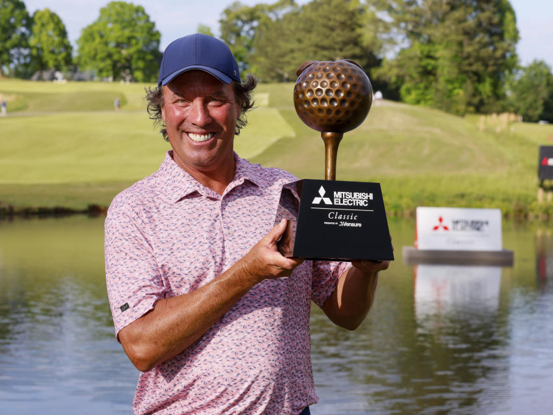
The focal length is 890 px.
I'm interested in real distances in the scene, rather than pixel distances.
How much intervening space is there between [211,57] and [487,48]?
77.8 m

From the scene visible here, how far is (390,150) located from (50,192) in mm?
21474

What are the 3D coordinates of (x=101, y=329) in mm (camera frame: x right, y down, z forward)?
(-2444, 1706, 12400)

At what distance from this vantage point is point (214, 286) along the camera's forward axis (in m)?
2.56

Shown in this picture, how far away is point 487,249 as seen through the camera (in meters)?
19.9

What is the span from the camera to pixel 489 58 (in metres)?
77.2

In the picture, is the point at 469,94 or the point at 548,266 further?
the point at 469,94

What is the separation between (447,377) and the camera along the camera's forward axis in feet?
32.7

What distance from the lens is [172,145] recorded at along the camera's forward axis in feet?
9.86

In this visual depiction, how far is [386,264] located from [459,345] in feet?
30.6

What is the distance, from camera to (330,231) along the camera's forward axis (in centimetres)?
259

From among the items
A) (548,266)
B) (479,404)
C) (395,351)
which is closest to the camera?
(479,404)

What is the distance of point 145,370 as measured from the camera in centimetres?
270

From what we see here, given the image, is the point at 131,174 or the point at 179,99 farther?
the point at 131,174

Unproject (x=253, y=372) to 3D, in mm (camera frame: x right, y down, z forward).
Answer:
(-71, 502, 2710)

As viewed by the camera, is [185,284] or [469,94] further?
[469,94]

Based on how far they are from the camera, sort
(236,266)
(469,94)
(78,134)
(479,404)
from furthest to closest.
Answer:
(469,94)
(78,134)
(479,404)
(236,266)

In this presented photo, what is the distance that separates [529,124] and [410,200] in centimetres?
3360

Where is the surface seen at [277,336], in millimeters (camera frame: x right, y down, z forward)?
(4, 402, 2766)

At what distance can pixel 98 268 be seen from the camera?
1839 centimetres

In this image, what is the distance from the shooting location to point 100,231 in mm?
25718

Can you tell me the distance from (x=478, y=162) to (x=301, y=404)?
156 ft

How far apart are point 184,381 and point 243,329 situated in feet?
0.79
